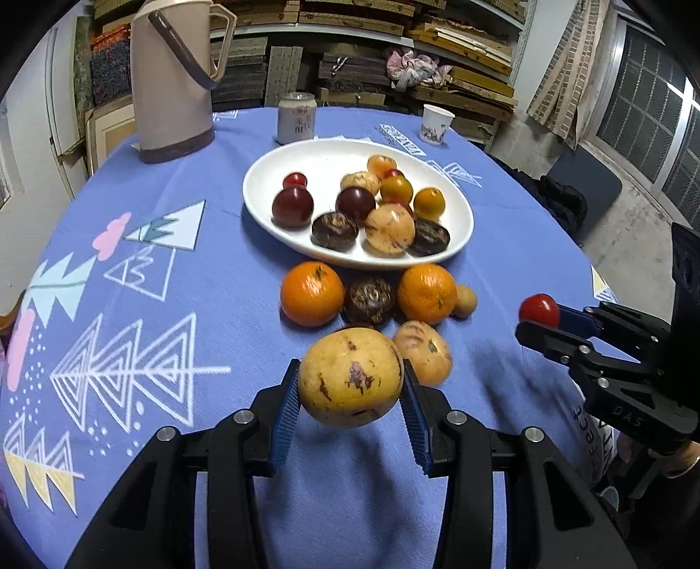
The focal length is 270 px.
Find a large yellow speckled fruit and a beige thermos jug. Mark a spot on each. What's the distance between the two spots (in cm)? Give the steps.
Large yellow speckled fruit: at (351, 374), depth: about 8.7 cm
Beige thermos jug: at (161, 129), depth: about 30.0 cm
Gap in the image plane: about 44.3 cm
Depth gap = 30.0 - 8.7 = 21.3 cm
Straight-line distance = sqrt(gap in the image plane^2 + depth gap^2) = sqrt(44.3^2 + 21.3^2) = 49.2 cm
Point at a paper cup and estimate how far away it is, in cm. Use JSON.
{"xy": [436, 119], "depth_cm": 46.4}
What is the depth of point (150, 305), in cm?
18.4
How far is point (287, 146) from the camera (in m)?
0.308
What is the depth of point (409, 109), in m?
1.223
